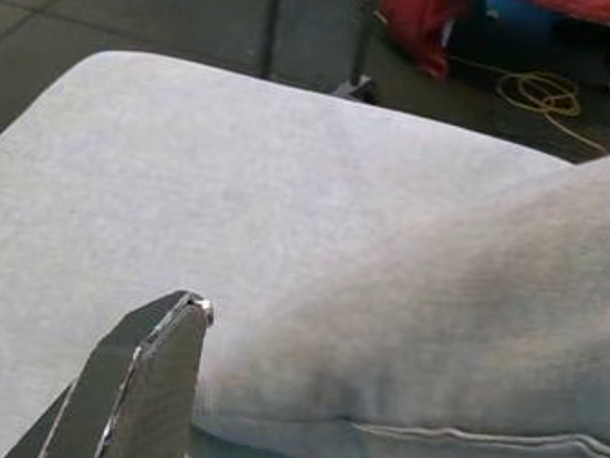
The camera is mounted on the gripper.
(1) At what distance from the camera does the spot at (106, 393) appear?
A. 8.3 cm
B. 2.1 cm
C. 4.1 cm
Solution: A
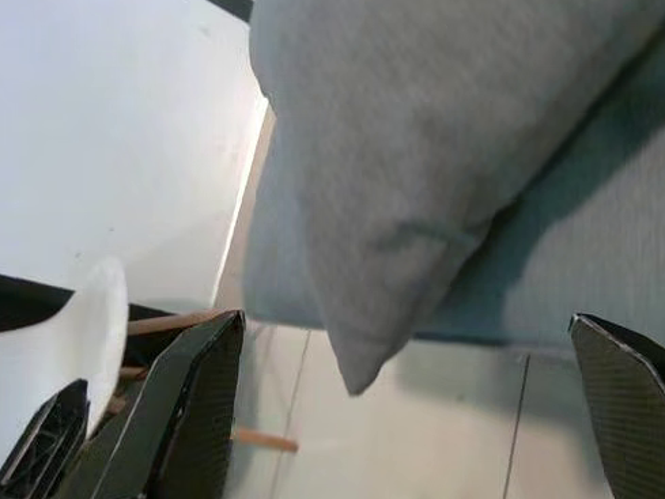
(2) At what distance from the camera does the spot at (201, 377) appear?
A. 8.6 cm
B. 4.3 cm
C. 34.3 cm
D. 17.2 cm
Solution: A
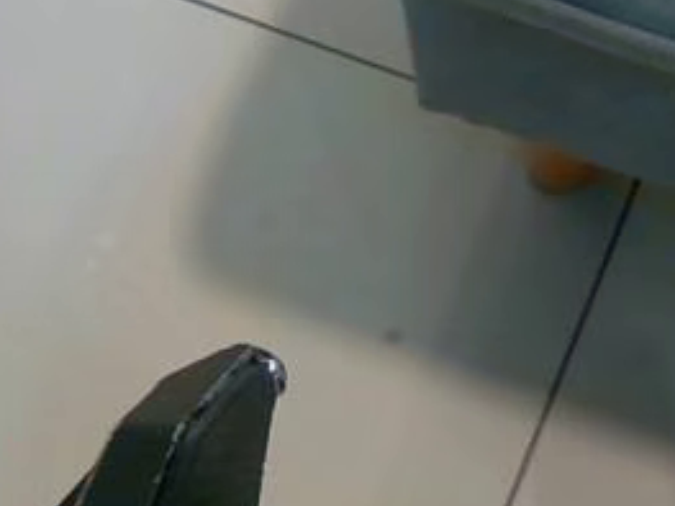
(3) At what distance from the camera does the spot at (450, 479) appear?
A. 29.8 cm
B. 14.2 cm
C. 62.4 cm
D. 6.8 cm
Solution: C
